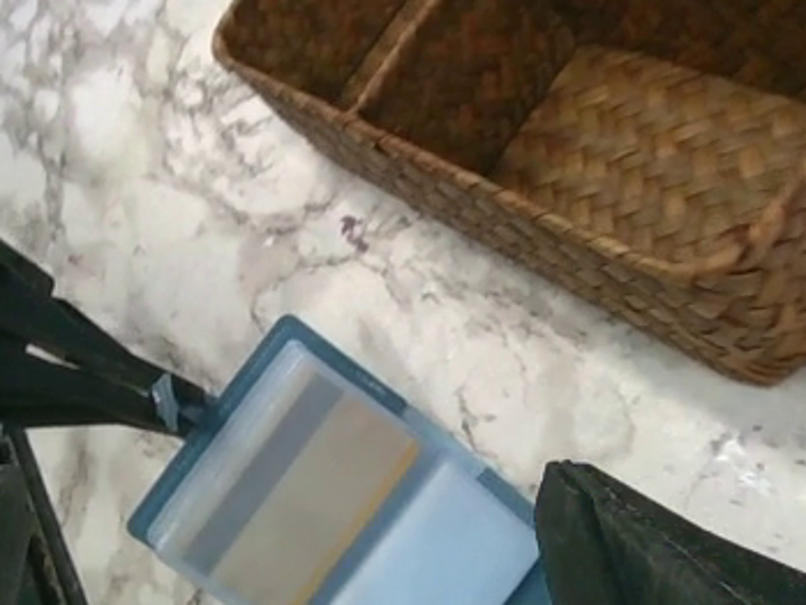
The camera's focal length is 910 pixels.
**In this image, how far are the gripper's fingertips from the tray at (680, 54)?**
26.6cm.

